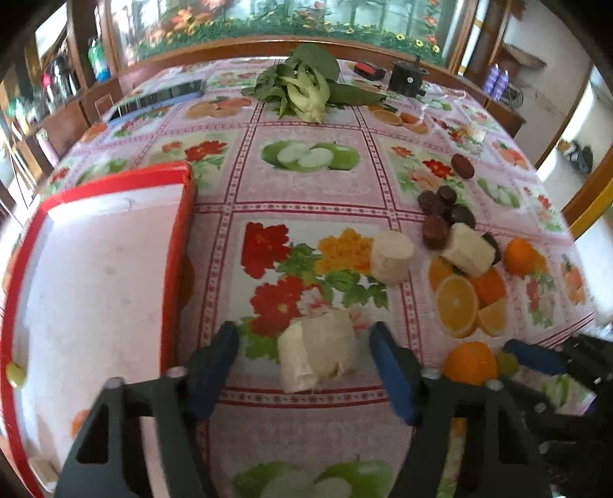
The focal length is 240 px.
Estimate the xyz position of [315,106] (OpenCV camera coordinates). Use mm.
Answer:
(12, -157, 197)

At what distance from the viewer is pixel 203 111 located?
23.3 centimetres

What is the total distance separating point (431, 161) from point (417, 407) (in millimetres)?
241

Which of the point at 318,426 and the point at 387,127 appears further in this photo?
the point at 387,127

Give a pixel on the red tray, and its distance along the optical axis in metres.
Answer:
(179, 229), 0.115 metres

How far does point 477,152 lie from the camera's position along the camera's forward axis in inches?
9.79

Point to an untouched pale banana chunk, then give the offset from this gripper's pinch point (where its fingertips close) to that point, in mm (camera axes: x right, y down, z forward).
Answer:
[315, 356], offset (6, 6, -34)

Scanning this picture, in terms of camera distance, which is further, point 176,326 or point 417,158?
point 417,158

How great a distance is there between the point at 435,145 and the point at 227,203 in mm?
252

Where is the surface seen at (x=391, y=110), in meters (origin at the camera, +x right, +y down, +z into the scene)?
(0.125, -0.217, 0.264)

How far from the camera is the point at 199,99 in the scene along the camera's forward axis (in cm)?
25.4

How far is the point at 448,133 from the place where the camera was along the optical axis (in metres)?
0.26

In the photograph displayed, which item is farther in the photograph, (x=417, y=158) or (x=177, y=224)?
(x=417, y=158)

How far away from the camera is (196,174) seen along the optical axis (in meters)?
0.17

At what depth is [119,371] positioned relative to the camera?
0.10m

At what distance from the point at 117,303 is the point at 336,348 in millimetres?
137

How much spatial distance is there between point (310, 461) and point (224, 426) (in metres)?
0.05

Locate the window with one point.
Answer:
(290,15)

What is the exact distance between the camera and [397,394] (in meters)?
0.07

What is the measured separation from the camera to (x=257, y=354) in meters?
0.12
